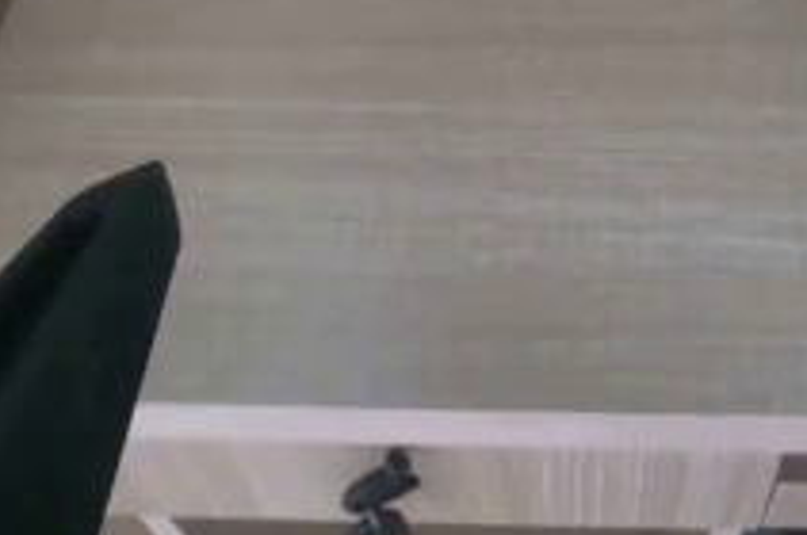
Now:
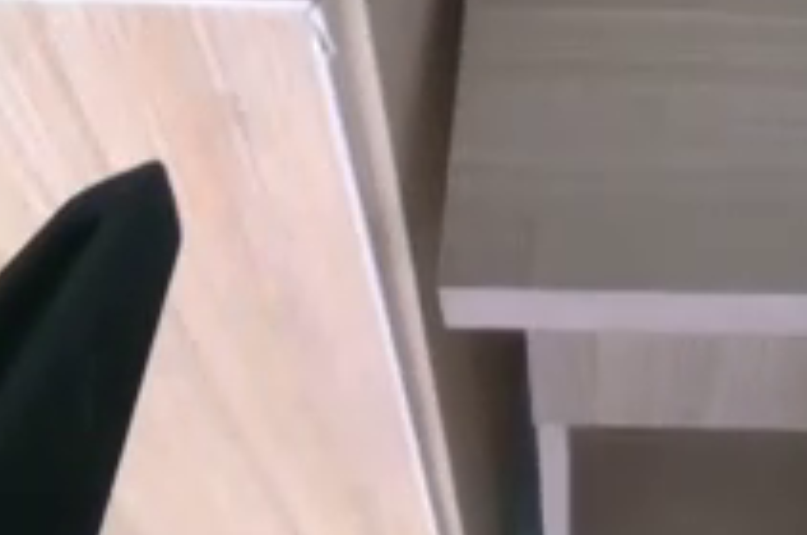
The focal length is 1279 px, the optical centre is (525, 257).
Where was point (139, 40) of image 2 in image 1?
out of view
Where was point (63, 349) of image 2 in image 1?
on the gripper
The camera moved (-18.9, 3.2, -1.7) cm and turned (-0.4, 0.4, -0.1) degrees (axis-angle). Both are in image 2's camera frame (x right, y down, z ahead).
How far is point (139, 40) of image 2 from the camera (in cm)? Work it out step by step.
In image 1: out of view, so can't triangulate
Estimated depth ≈ 38.1 cm
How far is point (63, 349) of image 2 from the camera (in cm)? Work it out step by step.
In image 1: it moves with the camera, so can't triangulate
Estimated depth ≈ 10.1 cm
